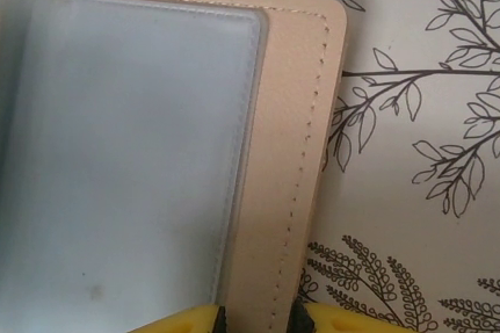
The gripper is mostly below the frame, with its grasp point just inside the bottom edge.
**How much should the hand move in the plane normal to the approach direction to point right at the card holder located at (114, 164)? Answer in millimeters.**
It's 33 millimeters to the left and 27 millimeters up.

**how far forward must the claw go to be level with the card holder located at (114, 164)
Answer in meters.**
Close to 0.020 meters.

